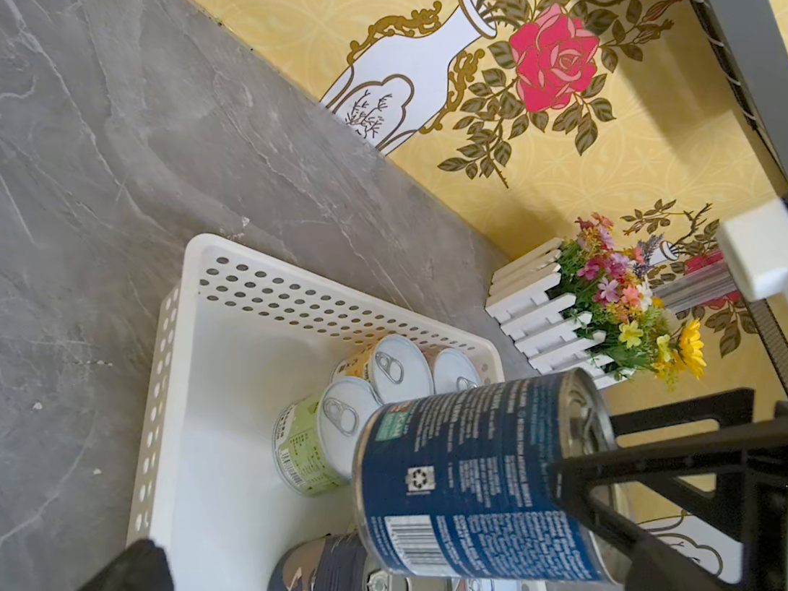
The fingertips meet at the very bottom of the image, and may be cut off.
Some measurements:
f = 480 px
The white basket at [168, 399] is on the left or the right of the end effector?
For the white basket at [168, 399], it's left.
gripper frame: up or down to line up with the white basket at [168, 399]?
Go down.
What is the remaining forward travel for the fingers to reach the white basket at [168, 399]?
The white basket at [168, 399] is 14.9 cm ahead.
